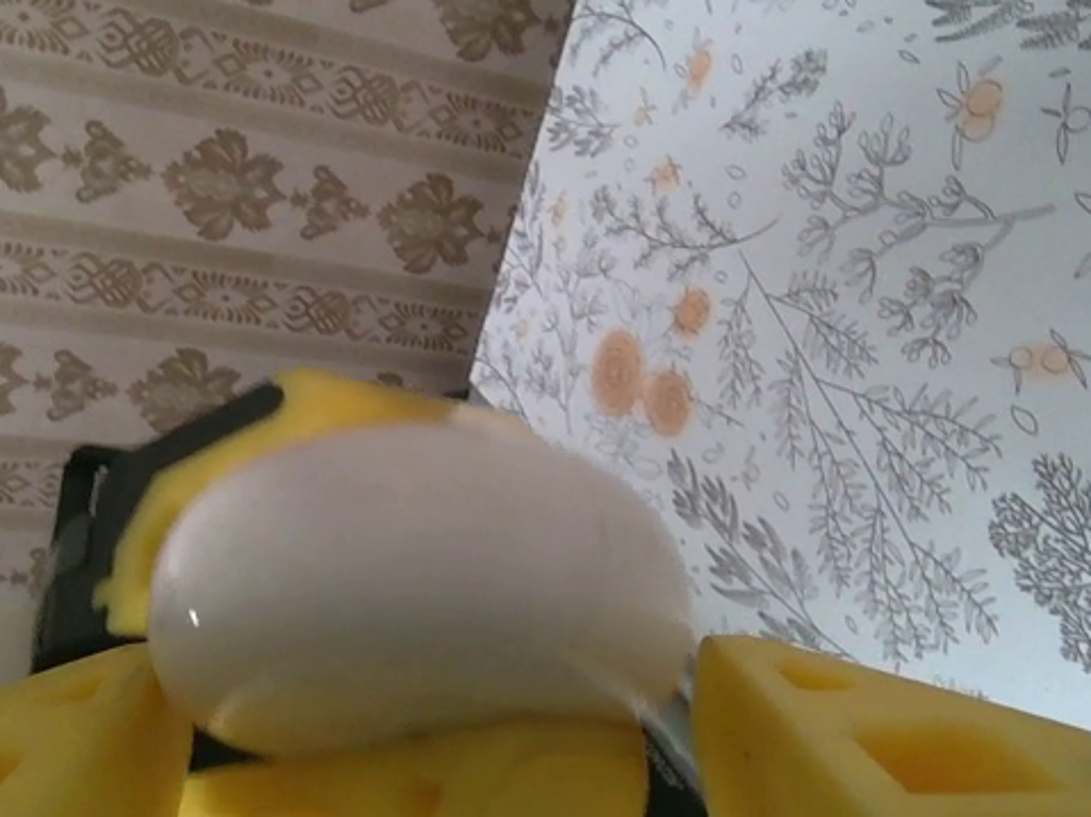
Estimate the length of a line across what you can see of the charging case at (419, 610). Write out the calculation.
Actual size ≈ 2.6 cm
Edge pixels: (400, 426), (432, 730)
Apparent size = √((432 - 400)² + (730 - 426)²) = 306 px
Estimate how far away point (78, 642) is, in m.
0.118
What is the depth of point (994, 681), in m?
0.234
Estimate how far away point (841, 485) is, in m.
0.287
